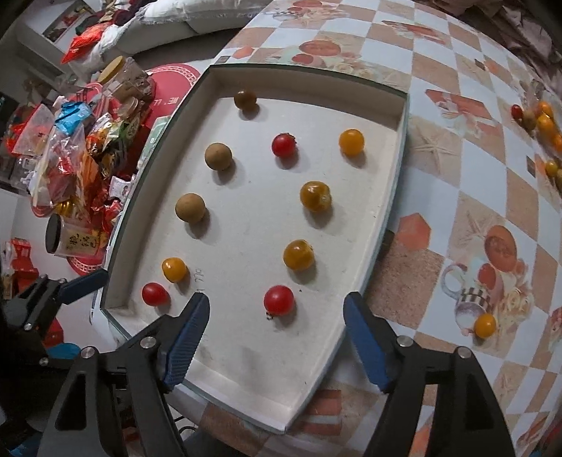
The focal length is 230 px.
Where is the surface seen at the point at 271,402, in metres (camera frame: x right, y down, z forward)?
(-0.008, 0.146, 0.151)

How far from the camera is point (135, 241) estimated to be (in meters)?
0.20

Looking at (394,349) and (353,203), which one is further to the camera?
(353,203)

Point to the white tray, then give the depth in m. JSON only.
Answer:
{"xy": [395, 163], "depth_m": 0.151}

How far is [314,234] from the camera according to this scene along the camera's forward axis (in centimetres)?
17.3

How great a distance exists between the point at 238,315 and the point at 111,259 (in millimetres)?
136

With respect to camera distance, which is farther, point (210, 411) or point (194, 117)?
point (194, 117)

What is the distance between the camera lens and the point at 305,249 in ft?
0.51

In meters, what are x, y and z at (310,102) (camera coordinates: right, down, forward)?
(0.030, -0.124, 0.199)

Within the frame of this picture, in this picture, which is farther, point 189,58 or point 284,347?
point 189,58

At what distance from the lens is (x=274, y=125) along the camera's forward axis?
0.659 feet

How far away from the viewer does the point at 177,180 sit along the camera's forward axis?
211mm

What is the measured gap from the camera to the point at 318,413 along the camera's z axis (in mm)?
144

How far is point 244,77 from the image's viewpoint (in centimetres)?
20.4

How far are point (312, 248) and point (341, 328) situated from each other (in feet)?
0.19

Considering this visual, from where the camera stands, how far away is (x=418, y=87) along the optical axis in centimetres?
18.1

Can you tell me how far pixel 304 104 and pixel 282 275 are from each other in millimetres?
163

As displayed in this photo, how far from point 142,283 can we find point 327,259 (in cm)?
18.3

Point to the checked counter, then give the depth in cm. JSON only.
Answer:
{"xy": [466, 192], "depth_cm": 15.4}
